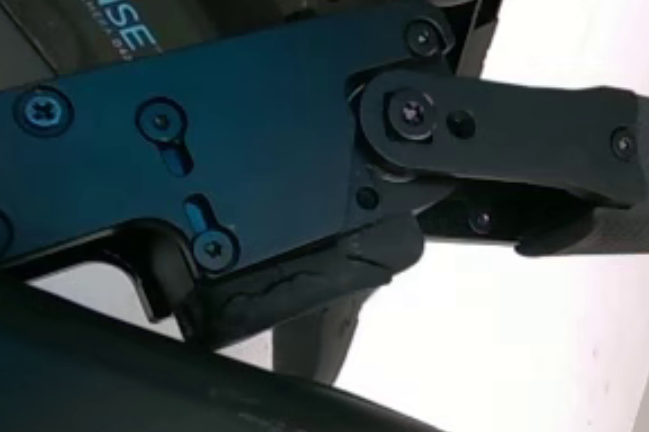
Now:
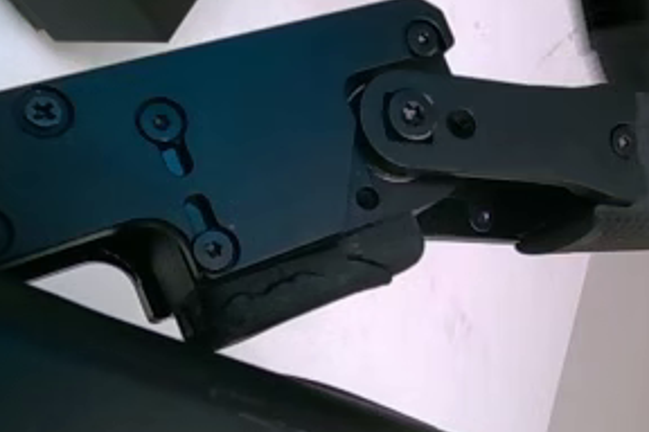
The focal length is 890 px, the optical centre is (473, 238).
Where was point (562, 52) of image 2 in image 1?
out of view
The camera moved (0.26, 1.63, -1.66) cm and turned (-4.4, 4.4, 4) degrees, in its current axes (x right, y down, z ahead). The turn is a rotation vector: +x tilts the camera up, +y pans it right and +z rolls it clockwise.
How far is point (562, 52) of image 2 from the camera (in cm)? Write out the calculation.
In image 1: out of view, so can't triangulate
Estimated depth ≈ 68.8 cm
